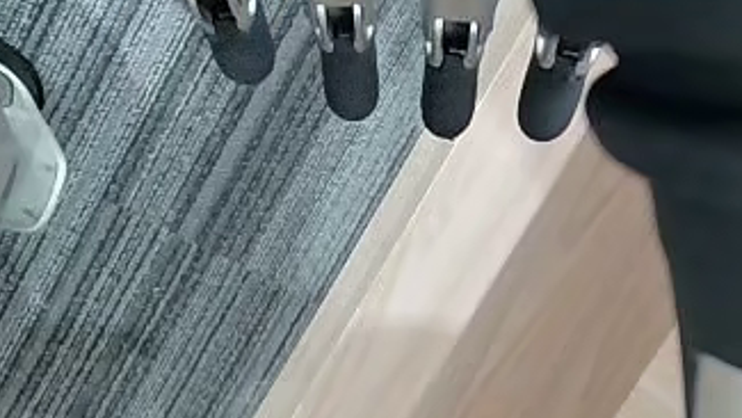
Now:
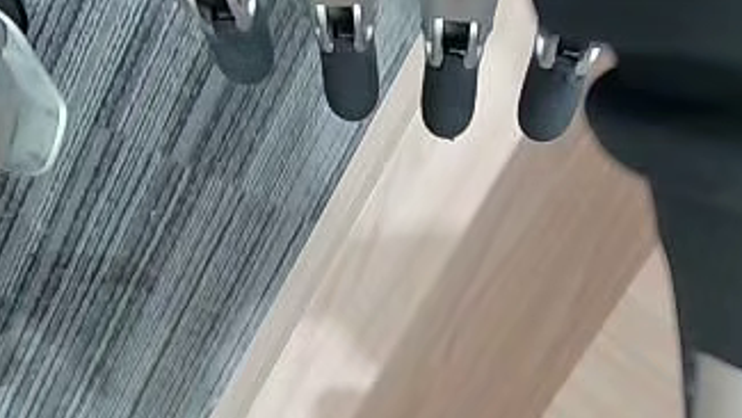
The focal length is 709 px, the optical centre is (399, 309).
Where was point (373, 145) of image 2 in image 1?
[381, 227]
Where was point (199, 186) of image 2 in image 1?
[205, 263]
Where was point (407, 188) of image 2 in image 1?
[415, 270]
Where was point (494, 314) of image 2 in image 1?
[502, 403]
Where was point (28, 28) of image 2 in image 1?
[44, 103]
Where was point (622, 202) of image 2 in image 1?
[633, 288]
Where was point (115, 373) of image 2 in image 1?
out of view
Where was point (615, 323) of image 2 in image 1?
[628, 417]
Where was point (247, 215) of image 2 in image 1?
[252, 294]
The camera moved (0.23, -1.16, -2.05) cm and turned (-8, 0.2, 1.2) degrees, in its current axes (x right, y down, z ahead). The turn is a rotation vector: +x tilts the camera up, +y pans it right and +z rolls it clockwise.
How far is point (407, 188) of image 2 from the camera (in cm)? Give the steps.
Match in image 1: (415, 270)
Lens distortion: small
Without the rotation = (415, 270) rotated by (8, -0.2, -1.2) degrees = (411, 169)
Disparity in y = 169 - 188 = -19 px
Pixels from centre = 169 - 309 = -140 px
Depth = (focal length * move down - pixels from centre * move ahead) / disparity = (709 * (-1.16) - (-140) * (-2.05)) / (-19) = (-822.44 - 287) / (-19) = -1109.44 / (-19) = 58.4 cm
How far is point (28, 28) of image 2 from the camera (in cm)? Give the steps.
Match in image 1: (44, 103)
Lens distortion: small
Without the rotation = (44, 103) rotated by (8, -0.2, -1.2) degrees = (17, -2)
Disparity in y = -2 - 28 = -30 px
Pixels from centre = -2 - 309 = -311 px
Depth = (focal length * move down - pixels from centre * move ahead) / disparity = (709 * (-1.16) - (-311) * (-2.05)) / (-30) = (-822.44 - 637.55) / (-30) = -1459.99 / (-30) = 48.7 cm
